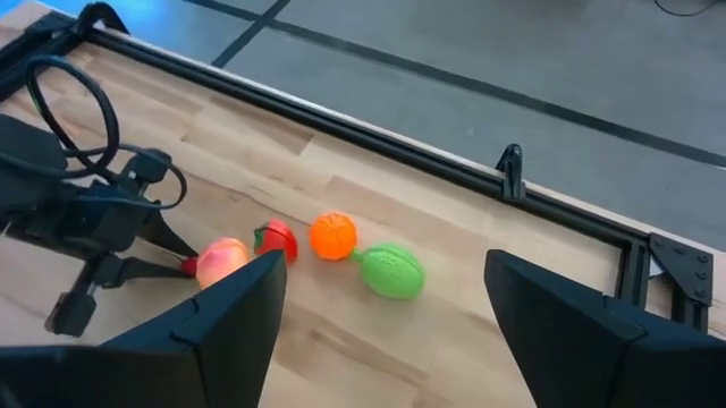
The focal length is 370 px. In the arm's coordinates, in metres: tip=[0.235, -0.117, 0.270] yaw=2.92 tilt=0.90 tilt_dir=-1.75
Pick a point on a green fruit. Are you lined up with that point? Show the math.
Green fruit: at (391, 270)
Where the gripper would land if lowered straight down: (387, 373)
Error right in the image ≈ 0.006 m
Error up in the image ≈ 0.090 m
Image right, in the arm's axes = (cos(yaw), sin(yaw)) = (cos(2.92), sin(2.92)) = (-0.976, 0.220)
Image up, in the arm's axes = (-sin(yaw), cos(yaw)) = (-0.220, -0.976)
Move = error right × image right + error up × image up = 0.006 × (-0.976, 0.220) + 0.090 × (-0.220, -0.976) = (-0.026, -0.087) m
Target = tip + move = (0.235, -0.117) + (-0.026, -0.087) = (0.209, -0.204) m
Distance to move = √((-0.026)² + (-0.087)²) = 0.091 m
Lined up (within 0.02 m)? 0.091 ≥ 0.02, so no
